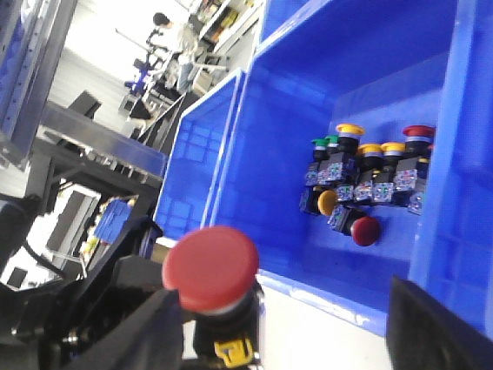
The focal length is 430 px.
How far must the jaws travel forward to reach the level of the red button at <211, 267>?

1.9 inches.

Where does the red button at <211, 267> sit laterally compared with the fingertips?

1.1 inches left.

